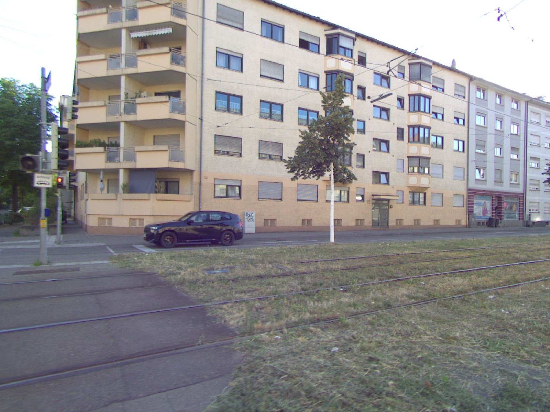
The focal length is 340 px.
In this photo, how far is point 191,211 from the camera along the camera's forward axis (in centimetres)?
2127

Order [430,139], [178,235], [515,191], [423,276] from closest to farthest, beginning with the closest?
1. [423,276]
2. [178,235]
3. [430,139]
4. [515,191]

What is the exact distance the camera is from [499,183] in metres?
40.2

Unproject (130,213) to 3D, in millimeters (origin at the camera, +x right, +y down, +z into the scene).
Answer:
(-8739, 446, 20402)

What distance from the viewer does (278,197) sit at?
24.6 meters

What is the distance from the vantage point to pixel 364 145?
2895cm

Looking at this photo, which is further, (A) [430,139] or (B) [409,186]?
(A) [430,139]

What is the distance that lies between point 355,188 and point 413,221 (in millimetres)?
7839

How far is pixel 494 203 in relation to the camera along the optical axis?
40.5 meters

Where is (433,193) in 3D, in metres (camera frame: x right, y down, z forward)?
(15.78, -1.24, 33.83)

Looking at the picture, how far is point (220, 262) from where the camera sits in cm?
878

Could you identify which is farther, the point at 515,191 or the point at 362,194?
the point at 515,191

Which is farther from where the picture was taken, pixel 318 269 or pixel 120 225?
pixel 120 225

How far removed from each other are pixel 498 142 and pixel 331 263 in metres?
40.7

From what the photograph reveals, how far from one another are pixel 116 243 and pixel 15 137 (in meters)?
25.3

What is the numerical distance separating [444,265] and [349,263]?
244 cm

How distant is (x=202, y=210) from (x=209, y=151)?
3.66 m

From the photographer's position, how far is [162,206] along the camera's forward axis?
2034 centimetres

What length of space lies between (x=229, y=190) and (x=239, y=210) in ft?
4.93

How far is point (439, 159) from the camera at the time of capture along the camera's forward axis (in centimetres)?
3430

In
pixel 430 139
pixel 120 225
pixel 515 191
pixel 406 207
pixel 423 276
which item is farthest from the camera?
pixel 515 191

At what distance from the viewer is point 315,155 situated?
13.2m

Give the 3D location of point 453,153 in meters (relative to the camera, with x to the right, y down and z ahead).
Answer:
(18.59, -5.28, 35.42)
